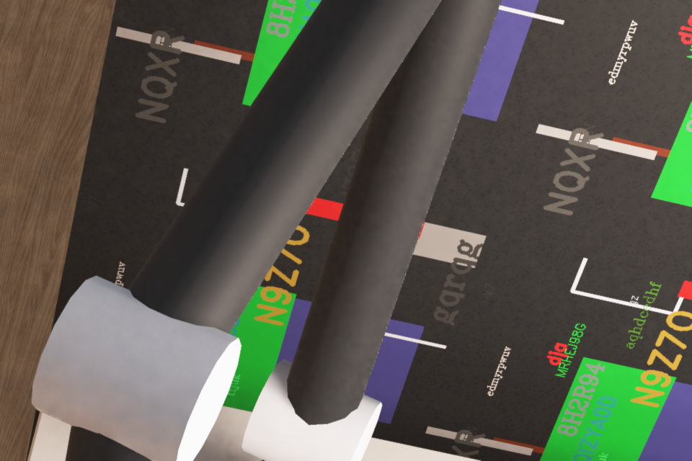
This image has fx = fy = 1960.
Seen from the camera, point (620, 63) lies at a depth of 1.46 meters.
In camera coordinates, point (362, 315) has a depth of 1.31 meters.
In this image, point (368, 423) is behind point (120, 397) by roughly 0.45 meters.
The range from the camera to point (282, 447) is 1.37 meters.
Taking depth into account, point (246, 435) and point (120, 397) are 0.46 meters apart.
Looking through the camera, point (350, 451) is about 1.36 meters away.
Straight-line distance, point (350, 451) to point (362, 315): 0.11 meters.
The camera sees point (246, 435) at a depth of 1.37 meters.
